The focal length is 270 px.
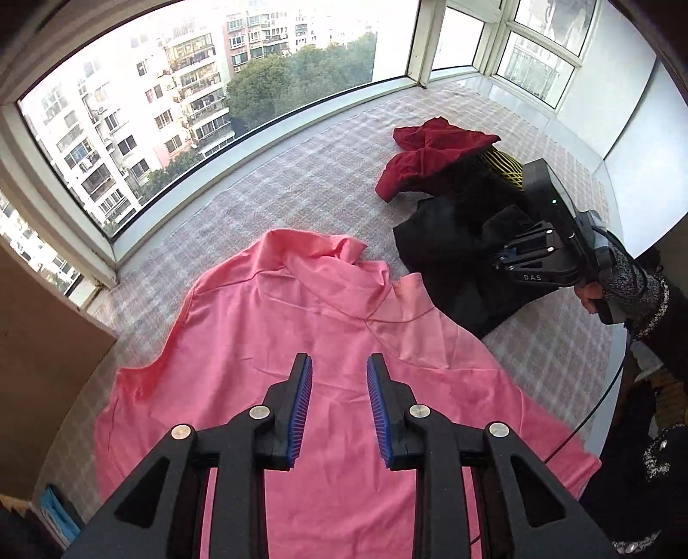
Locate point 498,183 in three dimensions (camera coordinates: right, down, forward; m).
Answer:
(0.214, -0.144, 0.293)

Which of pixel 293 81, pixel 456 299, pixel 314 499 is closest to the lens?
pixel 314 499

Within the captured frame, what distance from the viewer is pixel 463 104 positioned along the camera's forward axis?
56.2cm

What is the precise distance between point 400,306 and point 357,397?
0.11 metres

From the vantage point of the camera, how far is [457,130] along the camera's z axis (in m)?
0.32

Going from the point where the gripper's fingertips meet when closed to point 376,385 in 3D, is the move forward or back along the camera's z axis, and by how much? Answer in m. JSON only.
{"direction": "back", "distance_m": 0.034}

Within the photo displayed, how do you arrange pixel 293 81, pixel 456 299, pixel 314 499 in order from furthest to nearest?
pixel 293 81 > pixel 456 299 > pixel 314 499

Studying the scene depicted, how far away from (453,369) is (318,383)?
139mm

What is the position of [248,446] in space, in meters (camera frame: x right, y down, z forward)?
(-0.026, 0.044, 0.061)

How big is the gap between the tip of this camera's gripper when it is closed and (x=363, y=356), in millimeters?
134

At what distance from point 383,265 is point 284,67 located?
1.249 feet

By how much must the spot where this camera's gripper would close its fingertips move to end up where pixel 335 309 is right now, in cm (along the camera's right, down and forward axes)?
(-0.6, -1.4, 14.8)

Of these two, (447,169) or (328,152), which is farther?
(328,152)

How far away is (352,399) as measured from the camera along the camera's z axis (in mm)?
242

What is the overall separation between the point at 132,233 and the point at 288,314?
27.9 centimetres

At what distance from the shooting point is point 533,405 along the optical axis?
0.764 ft

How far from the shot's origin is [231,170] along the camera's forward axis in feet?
1.26

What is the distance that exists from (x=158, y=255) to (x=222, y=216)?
0.371 feet

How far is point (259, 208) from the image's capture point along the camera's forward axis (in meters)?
0.36

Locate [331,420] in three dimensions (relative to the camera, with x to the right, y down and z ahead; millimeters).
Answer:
(-9, 126, 232)

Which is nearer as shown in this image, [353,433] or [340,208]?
[353,433]

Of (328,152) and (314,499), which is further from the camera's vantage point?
(328,152)

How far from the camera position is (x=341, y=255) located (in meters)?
0.31

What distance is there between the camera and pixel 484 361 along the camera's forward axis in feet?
0.83

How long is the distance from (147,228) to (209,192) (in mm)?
117

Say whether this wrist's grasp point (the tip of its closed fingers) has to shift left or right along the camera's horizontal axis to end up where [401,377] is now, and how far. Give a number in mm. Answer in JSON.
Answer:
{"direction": "right", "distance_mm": 60}

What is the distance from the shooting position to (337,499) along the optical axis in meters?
0.20
